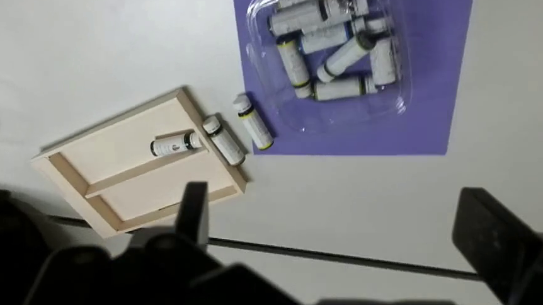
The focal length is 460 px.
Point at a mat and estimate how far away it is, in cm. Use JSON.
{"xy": [422, 131], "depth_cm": 60.2}
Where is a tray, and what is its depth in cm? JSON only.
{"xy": [164, 191], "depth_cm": 73.7}
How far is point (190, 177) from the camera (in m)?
0.709
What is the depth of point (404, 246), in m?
0.735
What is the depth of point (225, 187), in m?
0.706
